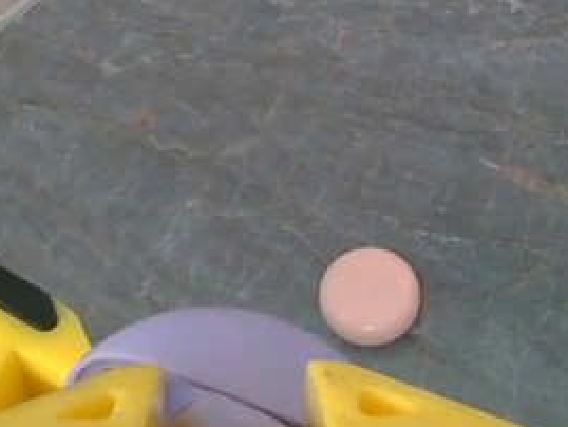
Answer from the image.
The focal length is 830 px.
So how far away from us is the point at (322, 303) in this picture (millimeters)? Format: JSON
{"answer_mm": 422}
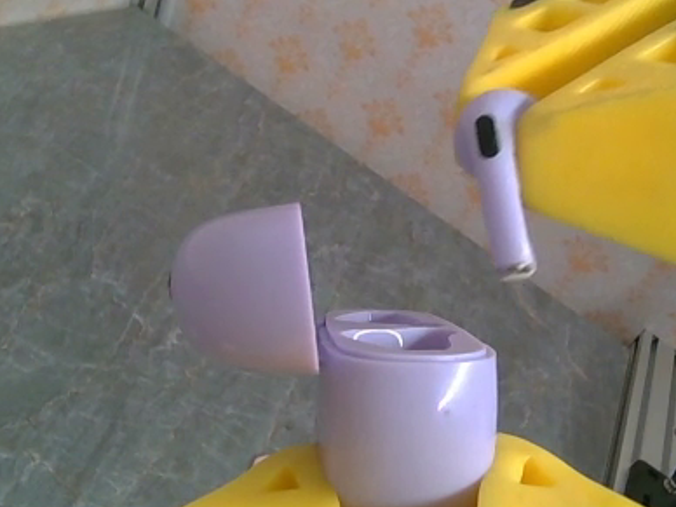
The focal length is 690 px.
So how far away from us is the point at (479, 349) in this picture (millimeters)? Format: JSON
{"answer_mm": 78}
